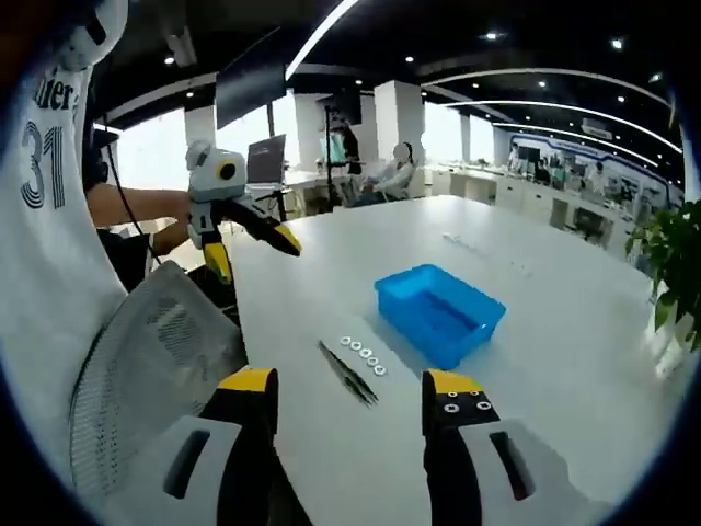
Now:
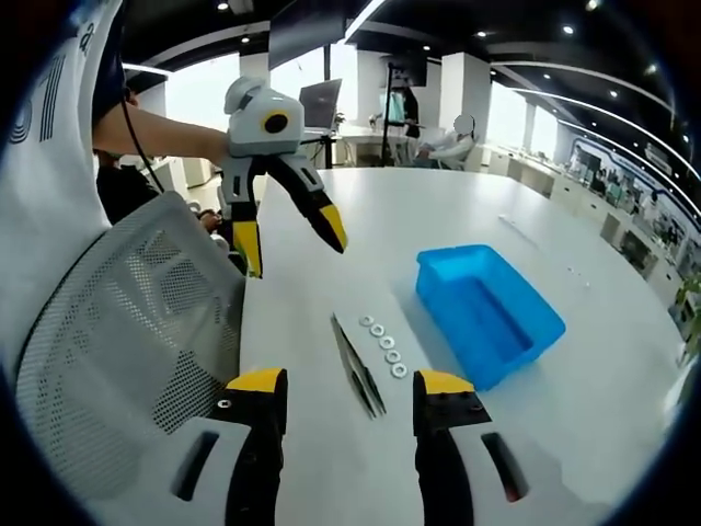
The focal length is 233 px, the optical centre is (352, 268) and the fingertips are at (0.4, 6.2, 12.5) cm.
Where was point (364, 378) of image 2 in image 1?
[355, 380]
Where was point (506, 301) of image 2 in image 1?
[454, 303]
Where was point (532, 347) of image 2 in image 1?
[480, 332]
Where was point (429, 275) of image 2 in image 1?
[387, 297]
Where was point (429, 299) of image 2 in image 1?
[391, 315]
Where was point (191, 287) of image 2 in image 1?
[199, 340]
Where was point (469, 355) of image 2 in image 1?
[430, 349]
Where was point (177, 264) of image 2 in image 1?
[187, 322]
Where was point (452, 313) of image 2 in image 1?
[411, 321]
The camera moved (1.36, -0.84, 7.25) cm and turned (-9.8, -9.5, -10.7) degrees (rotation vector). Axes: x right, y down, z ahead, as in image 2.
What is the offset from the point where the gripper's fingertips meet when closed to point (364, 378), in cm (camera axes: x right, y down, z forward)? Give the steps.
In image 1: (355, 380)
Lens distortion: too large to triangulate
Estimated depth ≈ 19.3 cm
Right of the camera ≈ 1.1 cm
Down from the camera ≈ 9.9 cm
Offset = (right, down, depth) - fingertips = (1.1, 9.9, 19.3) - (0.4, 6.2, 12.5) = (0.7, 3.7, 6.8) cm
Between the fingers? no
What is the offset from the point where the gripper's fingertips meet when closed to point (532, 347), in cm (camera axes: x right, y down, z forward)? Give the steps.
In image 1: (480, 332)
Lens distortion: too large to triangulate
Estimated depth ≈ 15.2 cm
Right of the camera ≈ 16.2 cm
Down from the camera ≈ 7.2 cm
Offset = (right, down, depth) - fingertips = (16.2, 7.2, 15.2) - (0.4, 6.2, 12.5) = (15.8, 1.0, 2.7) cm
Between the fingers? no
